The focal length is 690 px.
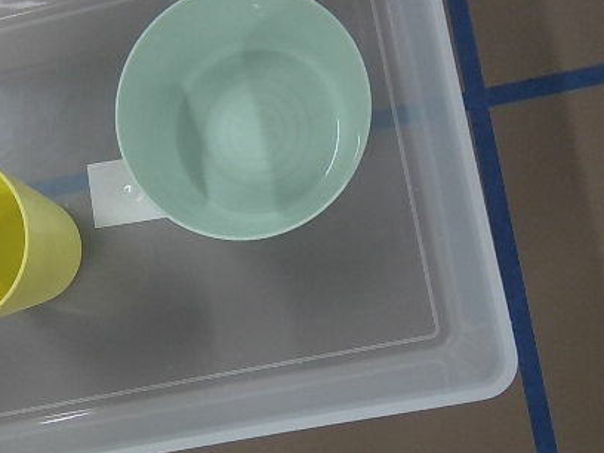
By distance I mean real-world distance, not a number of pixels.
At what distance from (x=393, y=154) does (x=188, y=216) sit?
0.361ft

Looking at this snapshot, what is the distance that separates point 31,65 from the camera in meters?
0.382

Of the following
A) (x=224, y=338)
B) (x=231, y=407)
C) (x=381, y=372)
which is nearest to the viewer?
(x=231, y=407)

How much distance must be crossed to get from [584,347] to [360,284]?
11.5 cm

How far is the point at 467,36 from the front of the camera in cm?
36.3

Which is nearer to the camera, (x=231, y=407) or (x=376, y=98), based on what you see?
(x=231, y=407)

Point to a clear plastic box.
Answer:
[471,282]

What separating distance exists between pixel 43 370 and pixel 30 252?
9.9 cm

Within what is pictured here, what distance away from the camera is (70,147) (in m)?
0.376

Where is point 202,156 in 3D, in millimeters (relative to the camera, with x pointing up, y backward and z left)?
(37, -368, 53)

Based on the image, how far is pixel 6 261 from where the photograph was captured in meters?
0.366

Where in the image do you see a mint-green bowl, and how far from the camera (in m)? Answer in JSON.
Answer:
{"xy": [245, 111], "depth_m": 0.366}

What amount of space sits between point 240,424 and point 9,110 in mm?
228

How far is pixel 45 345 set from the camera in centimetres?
36.6

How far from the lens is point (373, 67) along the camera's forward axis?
366 mm

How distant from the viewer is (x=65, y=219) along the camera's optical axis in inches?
13.85

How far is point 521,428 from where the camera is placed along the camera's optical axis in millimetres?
340

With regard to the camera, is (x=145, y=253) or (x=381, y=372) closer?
(x=381, y=372)

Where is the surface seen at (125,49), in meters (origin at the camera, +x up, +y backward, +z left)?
(0.095, -0.378, 0.096)
